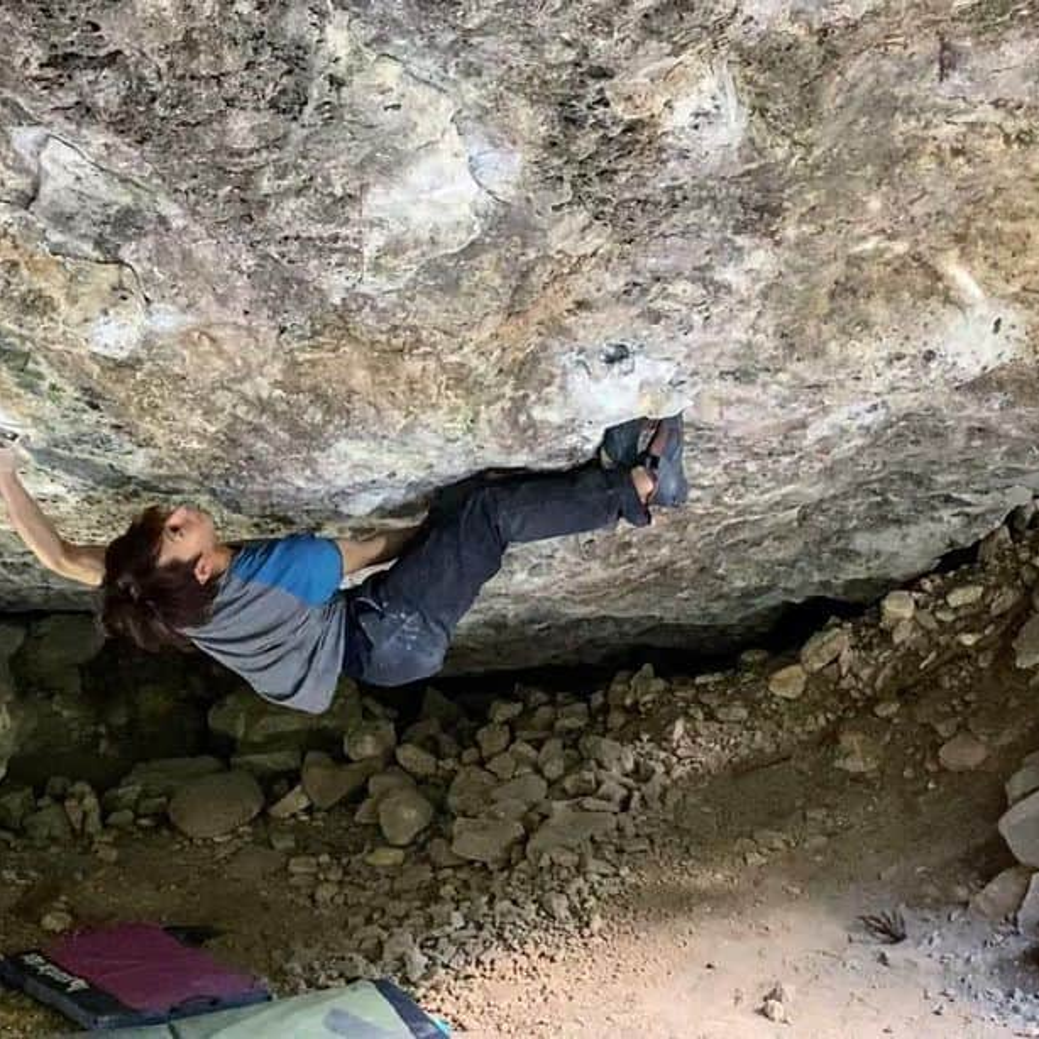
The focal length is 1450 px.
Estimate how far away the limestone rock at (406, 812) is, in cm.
454.3
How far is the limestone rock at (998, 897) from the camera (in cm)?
355.5
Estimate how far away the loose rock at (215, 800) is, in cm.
473.4
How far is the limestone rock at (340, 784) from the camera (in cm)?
485.5
